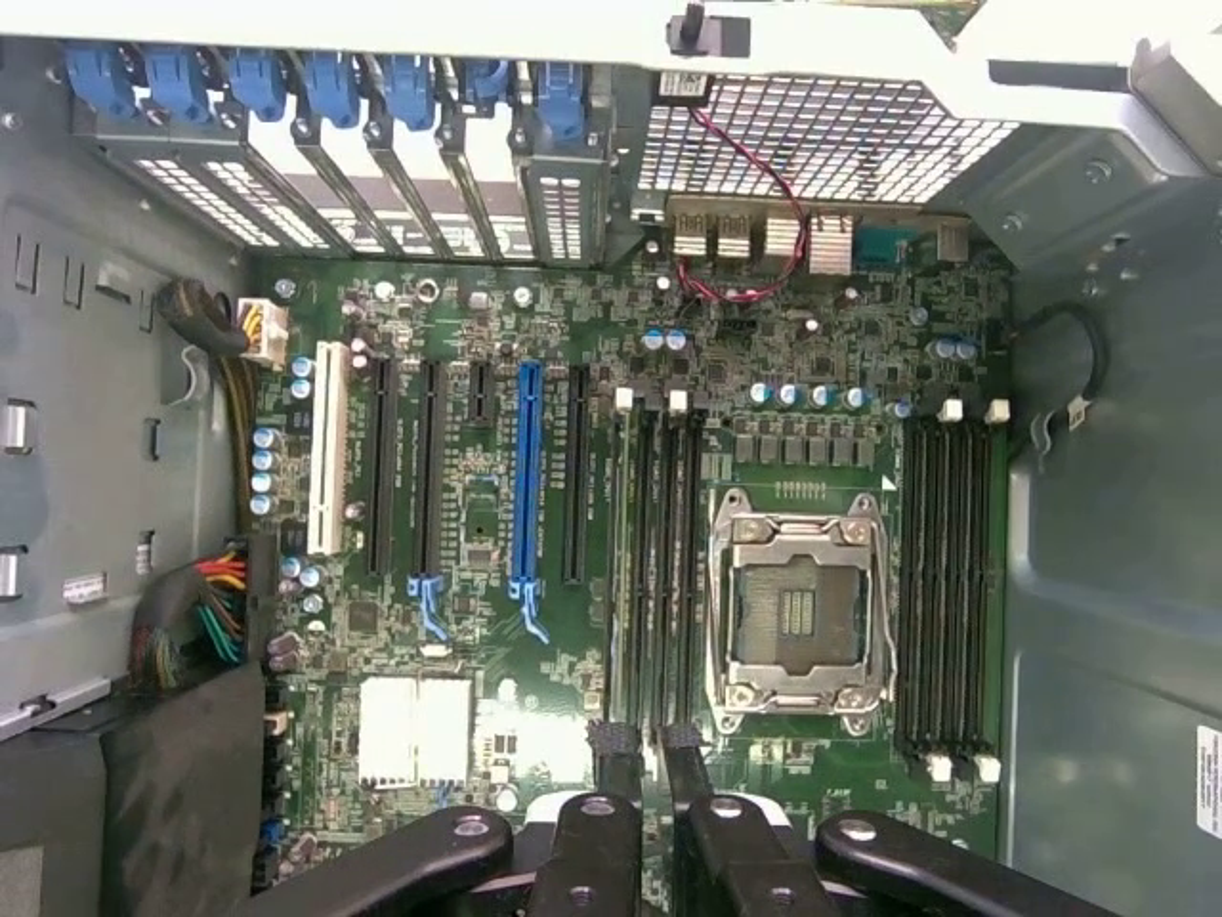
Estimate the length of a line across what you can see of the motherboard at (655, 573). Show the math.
Physical size ≈ 30.4 cm
Edges: (281, 589), (1002, 560)
Apparent size = √((1002 - 281)² + (589 - 560)²) = 722 px
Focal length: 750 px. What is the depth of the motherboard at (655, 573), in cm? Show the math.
Distance from the camera = focal length · physical size / apparent size = 750 · 30.4 / 722 = 31.6 cm
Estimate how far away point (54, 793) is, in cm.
18.7
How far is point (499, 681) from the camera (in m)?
0.316
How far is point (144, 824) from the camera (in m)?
0.213
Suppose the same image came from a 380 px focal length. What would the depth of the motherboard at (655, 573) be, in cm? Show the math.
Distance from the camera = focal length · physical size / apparent size = 380 · 30.4 / 722 = 16.0 cm
